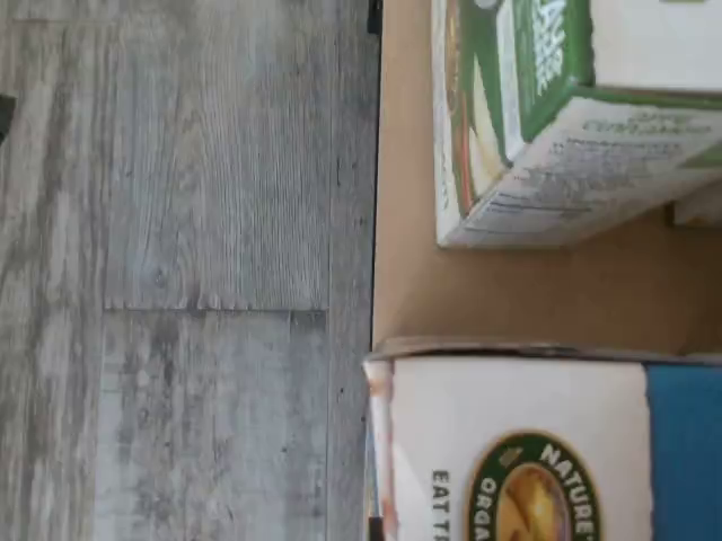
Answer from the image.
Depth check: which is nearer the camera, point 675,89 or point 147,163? Point 675,89.
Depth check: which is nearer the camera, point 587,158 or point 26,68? Point 587,158.
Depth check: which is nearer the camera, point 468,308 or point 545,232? Point 545,232.
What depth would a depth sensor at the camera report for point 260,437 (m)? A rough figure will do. 0.39 m.
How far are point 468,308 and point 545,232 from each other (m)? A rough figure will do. 0.06 m.
